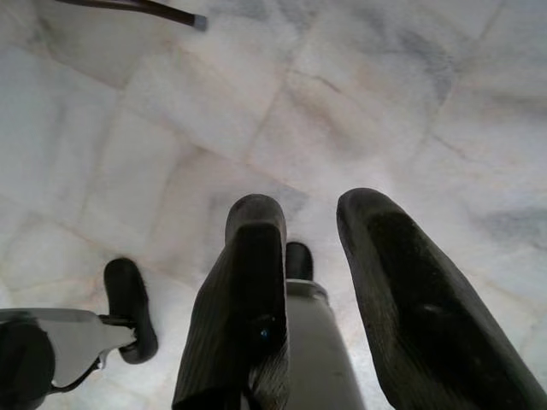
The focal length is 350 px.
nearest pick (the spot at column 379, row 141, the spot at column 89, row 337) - The spot at column 89, row 337
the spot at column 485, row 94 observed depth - 61.8 cm
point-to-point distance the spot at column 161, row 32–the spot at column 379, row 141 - 45.8 cm
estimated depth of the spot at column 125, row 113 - 65.6 cm
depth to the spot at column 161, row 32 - 65.6 cm
